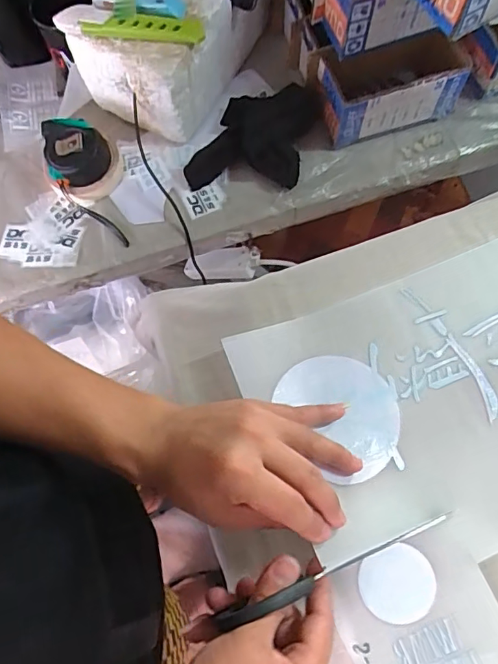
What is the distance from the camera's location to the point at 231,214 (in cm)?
58.6

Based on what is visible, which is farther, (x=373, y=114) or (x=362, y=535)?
(x=373, y=114)

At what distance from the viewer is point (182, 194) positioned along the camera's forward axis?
601 mm

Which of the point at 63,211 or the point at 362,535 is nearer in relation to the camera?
the point at 362,535

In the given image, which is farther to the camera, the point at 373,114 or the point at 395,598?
the point at 373,114

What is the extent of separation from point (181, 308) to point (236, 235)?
192 mm

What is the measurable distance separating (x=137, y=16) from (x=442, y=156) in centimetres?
38.6

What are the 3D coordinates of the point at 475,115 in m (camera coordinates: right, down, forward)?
(0.288, -0.274, 0.624)

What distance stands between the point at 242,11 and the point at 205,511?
0.576 metres

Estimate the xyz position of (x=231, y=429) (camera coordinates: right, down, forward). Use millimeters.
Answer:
(-11, 59, 299)

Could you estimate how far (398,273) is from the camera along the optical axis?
16.46 inches

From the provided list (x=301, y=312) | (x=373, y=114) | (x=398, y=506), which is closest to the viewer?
(x=398, y=506)

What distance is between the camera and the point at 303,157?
1.945 ft

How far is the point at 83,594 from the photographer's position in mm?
333

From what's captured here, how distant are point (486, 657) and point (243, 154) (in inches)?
20.92

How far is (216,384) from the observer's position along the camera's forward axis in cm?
41.4

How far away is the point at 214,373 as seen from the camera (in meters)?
0.414

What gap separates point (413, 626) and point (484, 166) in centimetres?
55.0

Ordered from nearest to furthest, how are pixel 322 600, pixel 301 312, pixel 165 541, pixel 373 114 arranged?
pixel 322 600 < pixel 301 312 < pixel 373 114 < pixel 165 541

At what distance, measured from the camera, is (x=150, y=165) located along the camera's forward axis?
61.9 cm

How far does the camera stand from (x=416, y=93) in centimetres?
55.7

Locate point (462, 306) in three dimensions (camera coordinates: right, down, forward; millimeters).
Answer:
(177, -21, 407)

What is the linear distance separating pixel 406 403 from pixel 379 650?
17.2 cm
